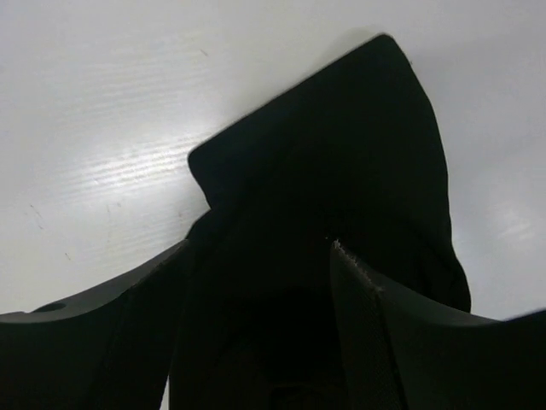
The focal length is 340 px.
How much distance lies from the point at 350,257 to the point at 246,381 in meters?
0.186

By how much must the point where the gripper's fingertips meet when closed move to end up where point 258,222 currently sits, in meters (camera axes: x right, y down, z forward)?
(-0.004, -0.006, 0.098)

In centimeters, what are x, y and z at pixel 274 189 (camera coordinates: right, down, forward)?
(0.1, -1.4, 24.3)

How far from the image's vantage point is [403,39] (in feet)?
0.810

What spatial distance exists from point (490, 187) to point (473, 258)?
0.063 m

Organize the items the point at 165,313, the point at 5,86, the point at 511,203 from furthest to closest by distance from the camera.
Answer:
the point at 511,203 > the point at 5,86 > the point at 165,313

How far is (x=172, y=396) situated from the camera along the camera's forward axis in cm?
26.7

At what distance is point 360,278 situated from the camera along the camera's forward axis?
100 mm

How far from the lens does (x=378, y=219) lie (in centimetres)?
25.4

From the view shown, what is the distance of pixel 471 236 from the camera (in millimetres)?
284

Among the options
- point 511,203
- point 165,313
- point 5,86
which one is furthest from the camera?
point 511,203

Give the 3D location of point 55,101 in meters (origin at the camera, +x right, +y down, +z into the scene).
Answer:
(-0.157, -0.077, 0.238)

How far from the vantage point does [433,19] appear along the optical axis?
0.806ft

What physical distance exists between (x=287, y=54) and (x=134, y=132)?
12.6 cm

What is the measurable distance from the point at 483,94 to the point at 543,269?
0.167 meters

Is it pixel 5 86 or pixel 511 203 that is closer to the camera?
pixel 5 86

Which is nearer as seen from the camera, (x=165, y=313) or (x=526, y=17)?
(x=165, y=313)

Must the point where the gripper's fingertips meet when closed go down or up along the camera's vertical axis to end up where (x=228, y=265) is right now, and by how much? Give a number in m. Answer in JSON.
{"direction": "down", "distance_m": 0.026}

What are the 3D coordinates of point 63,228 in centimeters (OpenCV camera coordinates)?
(-16.2, 1.6, 25.7)

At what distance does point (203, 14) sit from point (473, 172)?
0.242 metres

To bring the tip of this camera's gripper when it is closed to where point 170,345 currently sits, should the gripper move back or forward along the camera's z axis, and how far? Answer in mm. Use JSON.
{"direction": "back", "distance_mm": 30}

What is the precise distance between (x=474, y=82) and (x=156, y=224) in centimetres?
27.1

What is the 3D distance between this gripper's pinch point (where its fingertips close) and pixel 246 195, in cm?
9.9

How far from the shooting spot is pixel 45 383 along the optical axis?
58 mm

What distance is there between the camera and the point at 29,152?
0.244m

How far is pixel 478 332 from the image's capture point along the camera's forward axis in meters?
0.043
